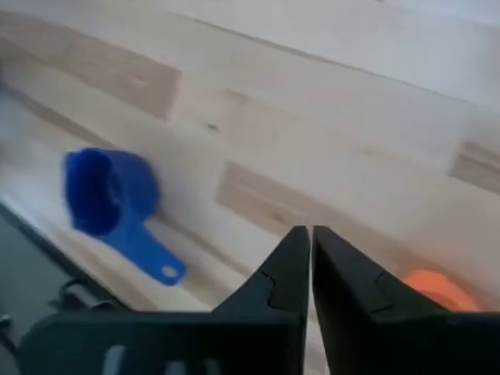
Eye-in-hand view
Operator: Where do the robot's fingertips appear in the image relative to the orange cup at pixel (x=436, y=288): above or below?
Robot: above
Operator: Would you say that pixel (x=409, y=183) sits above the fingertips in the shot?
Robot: yes
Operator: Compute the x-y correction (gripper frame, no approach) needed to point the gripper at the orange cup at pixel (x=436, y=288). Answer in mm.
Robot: right: 79mm and down: 69mm
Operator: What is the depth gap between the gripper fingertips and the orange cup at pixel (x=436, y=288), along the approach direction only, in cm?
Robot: 6.7cm
